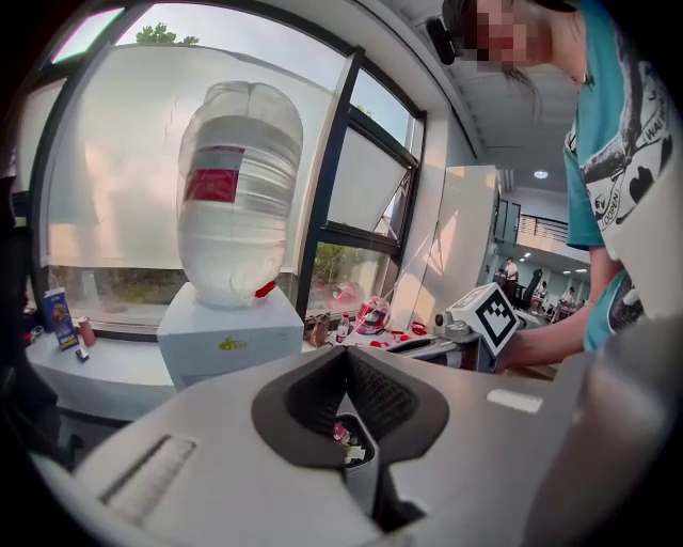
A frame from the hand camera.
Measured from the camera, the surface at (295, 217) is 35 inches away.
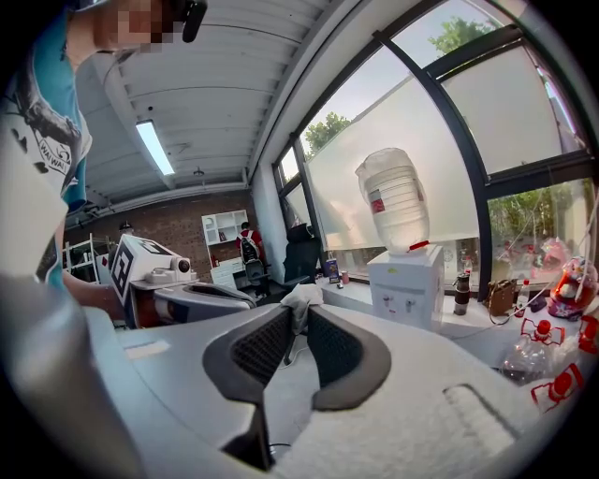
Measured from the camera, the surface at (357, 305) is 43 inches away.
